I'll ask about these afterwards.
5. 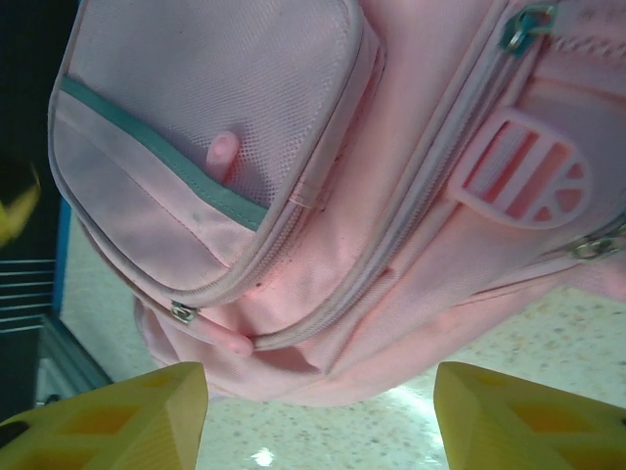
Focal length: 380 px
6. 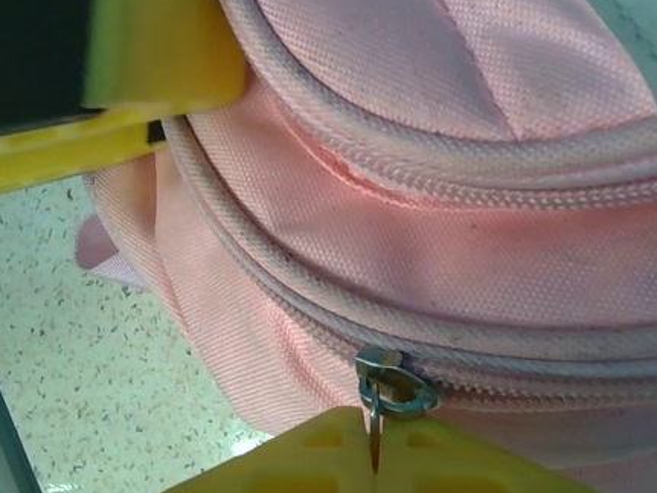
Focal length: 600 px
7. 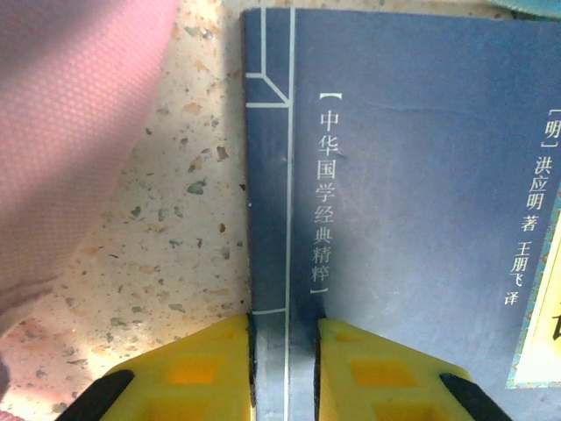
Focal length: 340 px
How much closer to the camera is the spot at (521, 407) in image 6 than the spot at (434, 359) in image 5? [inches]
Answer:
3.3
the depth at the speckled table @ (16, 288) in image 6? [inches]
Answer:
11.9
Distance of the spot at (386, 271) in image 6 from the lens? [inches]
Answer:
3.5
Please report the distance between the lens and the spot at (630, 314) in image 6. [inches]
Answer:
3.0
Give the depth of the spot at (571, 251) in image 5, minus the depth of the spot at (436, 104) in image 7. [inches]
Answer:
2.1
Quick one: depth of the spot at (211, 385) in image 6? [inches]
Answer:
9.8
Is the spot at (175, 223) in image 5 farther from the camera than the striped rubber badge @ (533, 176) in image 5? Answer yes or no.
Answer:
Yes.
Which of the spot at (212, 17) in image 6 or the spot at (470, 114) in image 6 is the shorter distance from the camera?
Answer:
spot at (470, 114) in image 6
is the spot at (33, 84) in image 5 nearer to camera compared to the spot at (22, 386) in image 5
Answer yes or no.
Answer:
Yes.
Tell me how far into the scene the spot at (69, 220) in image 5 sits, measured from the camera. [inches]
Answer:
21.9
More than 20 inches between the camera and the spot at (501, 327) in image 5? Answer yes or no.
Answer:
No.
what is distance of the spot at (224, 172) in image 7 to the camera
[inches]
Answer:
3.1
